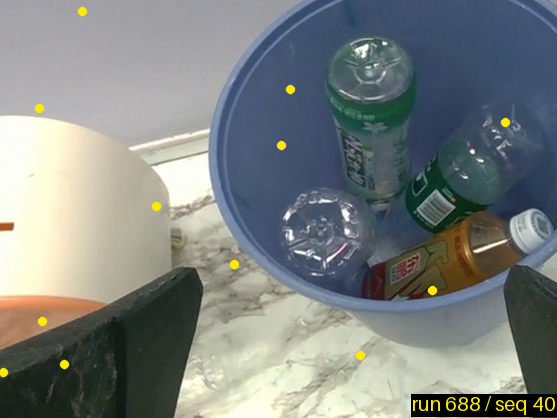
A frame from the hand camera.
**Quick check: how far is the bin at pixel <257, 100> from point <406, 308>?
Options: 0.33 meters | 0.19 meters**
0.19 meters

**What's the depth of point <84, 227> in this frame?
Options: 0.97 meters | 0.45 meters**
0.45 meters

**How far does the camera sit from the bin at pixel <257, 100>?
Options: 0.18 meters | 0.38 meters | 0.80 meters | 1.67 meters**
0.38 meters

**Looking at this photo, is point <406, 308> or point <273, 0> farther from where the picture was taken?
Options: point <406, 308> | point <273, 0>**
point <273, 0>

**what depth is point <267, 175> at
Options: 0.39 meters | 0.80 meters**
0.39 meters

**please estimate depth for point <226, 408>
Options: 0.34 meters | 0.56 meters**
0.56 meters

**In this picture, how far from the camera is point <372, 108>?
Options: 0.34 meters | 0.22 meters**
0.34 meters

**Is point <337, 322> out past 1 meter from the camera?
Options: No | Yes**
No

